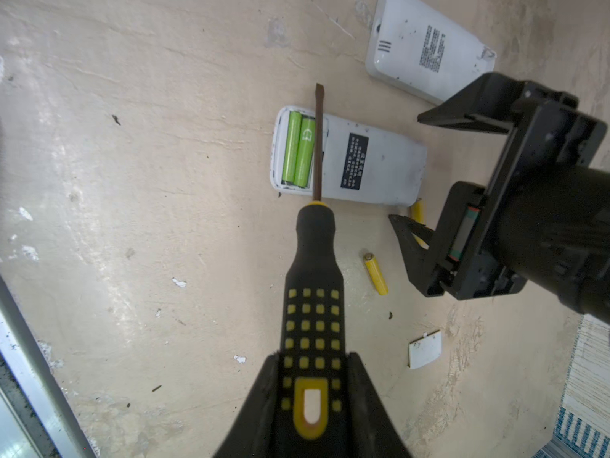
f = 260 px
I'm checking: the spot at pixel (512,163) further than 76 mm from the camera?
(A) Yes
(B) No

A

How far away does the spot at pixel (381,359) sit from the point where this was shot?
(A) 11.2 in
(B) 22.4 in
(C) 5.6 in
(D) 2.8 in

A

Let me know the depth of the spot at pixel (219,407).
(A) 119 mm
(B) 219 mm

B

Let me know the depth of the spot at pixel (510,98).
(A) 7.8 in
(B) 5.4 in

B

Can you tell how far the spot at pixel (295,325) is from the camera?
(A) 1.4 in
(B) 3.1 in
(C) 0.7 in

B

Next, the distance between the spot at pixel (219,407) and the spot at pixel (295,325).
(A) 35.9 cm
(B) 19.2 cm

B

